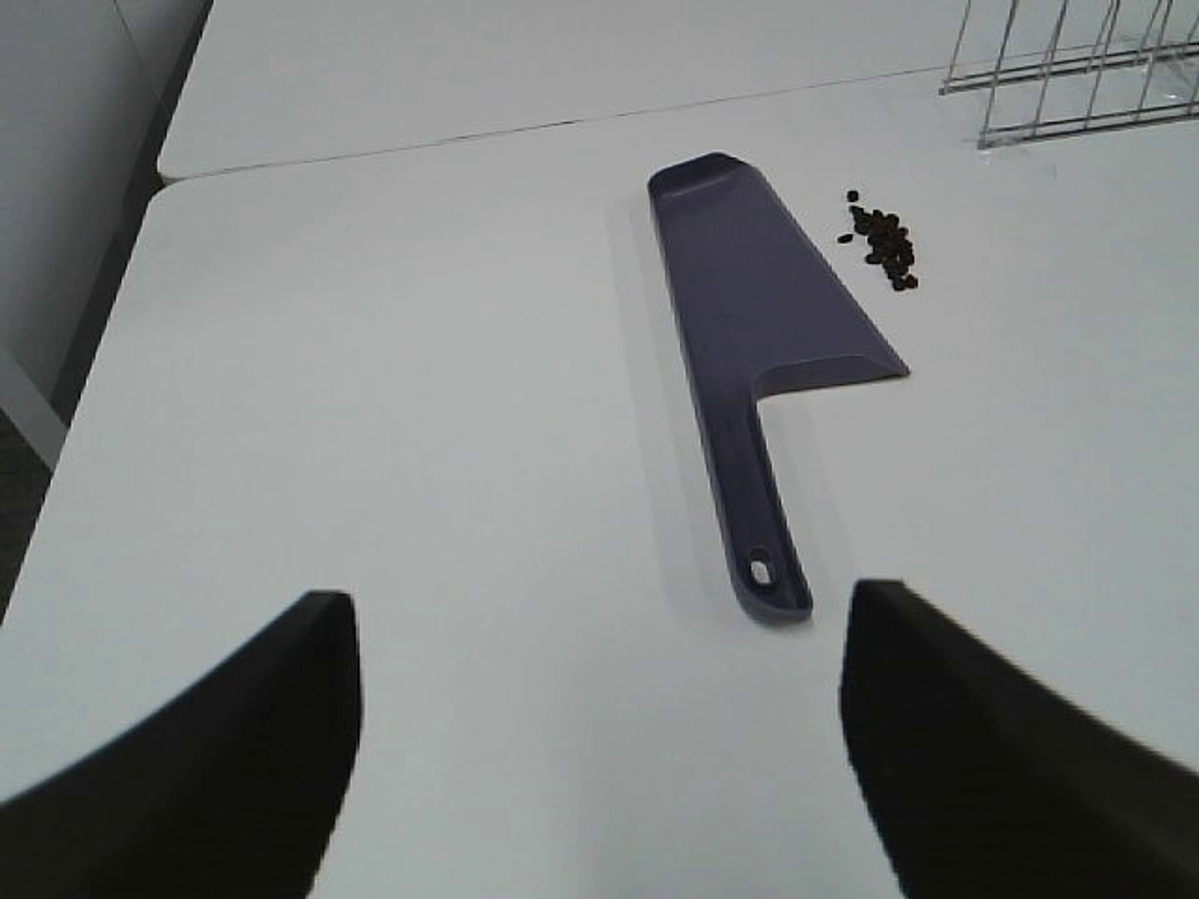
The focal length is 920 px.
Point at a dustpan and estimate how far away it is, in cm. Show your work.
Pixel: (750, 317)
Endpoints: (694, 401), (897, 357)
Size in the image = sqrt((897 - 694)^2 + (401 - 357)^2) = 208 px
Physical size: about 10.6 cm
Distance = focal length * physical size / size in the image = 920 * 10.6 / 208 = 46.9 cm
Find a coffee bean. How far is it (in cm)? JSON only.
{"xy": [881, 244], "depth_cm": 51.9}
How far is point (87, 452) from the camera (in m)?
0.469
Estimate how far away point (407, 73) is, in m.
0.682
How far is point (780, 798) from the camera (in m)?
0.335
